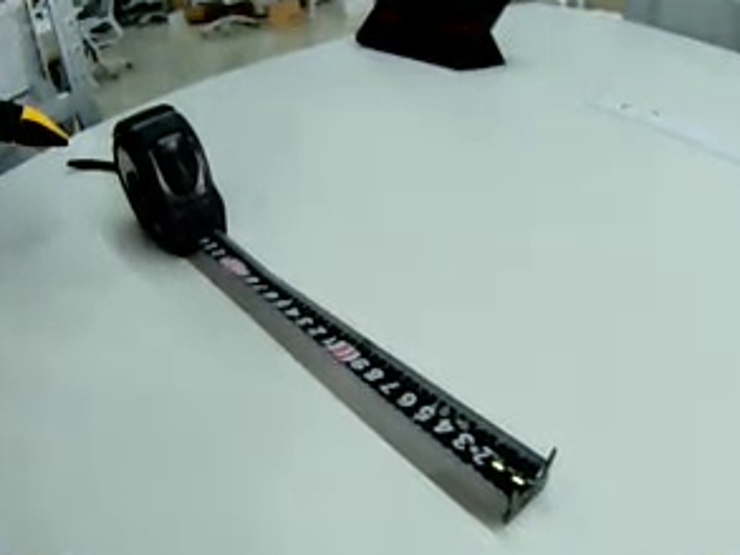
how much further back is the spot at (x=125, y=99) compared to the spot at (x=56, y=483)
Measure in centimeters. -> Approximately 266.1 centimeters.
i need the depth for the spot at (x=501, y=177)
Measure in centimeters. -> It's 36.5 centimeters away.
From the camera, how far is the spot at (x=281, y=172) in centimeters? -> It's about 39.4 centimeters away.
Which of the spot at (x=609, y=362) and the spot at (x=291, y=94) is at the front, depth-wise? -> The spot at (x=609, y=362) is closer to the camera.
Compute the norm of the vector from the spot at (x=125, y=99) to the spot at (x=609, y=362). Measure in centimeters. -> Roughly 326.4 centimeters in a straight line.
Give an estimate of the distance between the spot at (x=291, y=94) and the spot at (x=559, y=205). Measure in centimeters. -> Around 32.7 centimeters.
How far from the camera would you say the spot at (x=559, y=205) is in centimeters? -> 33.3 centimeters from the camera.
